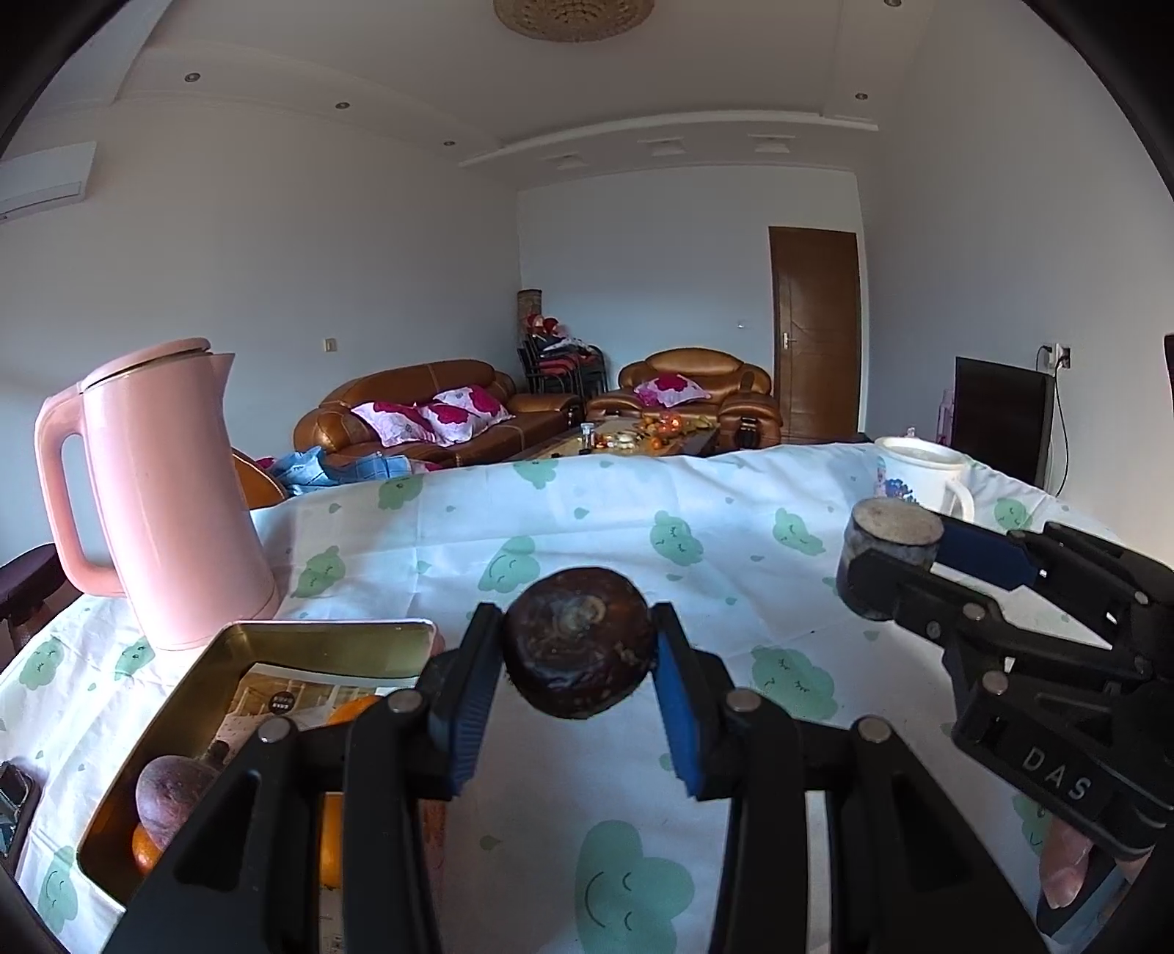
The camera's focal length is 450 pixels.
**To narrow the gap between the dark round fruit at (580, 641) and the pink kettle at (193, 571) by nudging only the pink kettle at (193, 571), which side of the pink kettle at (193, 571) do you touch, left or right, in the camera's view?
A. left B. right**
A

**If this photo were printed on thin paper and viewed from the back against a light, which side would the pink kettle at (193, 571) be on, left or right?
A. right B. left**
A

